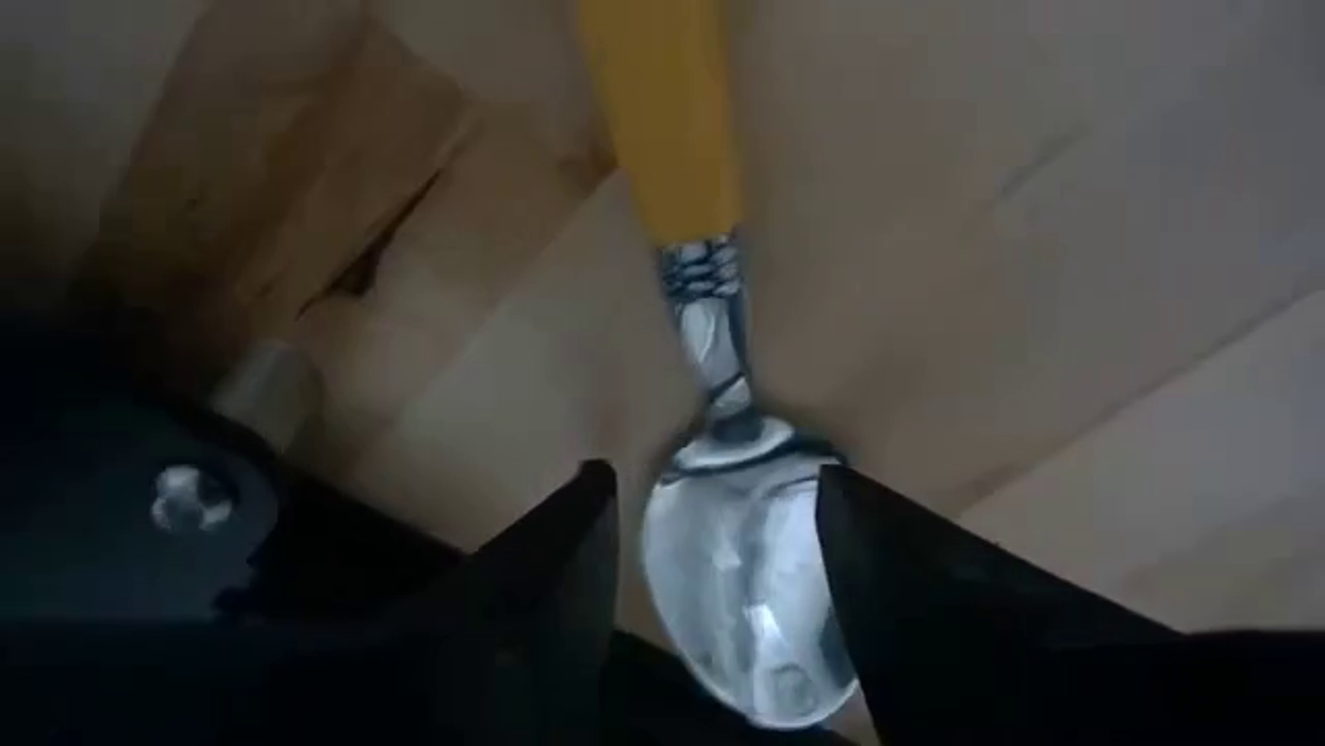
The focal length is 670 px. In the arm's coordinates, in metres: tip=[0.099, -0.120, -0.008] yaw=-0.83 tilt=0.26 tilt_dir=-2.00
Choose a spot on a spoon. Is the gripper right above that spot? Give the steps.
Spoon: pixel (744, 570)
Spot straight below the gripper: (720, 462)
Gap right in the picture ≈ 0.004 m
Gap up in the picture ≈ -0.017 m
Picture right, in the arm's axes = (cos(yaw), sin(yaw)) = (cos(-0.83), sin(-0.83)) = (0.675, -0.738)
Picture up, in the arm's axes = (-sin(yaw), cos(yaw)) = (0.738, 0.675)
Move = gap right × picture right + gap up × picture up = 0.004 × (0.675, -0.738) + (-0.017) × (0.738, 0.675) = (-0.010, -0.014) m
Goal = tip + move = (0.099, -0.120) + (-0.010, -0.014) = (0.089, -0.134) m
Distance to move = √((-0.010)² + (-0.014)²) = 0.017 m
Lined up (within 0.02 m)? 0.017 < 0.02, so yes
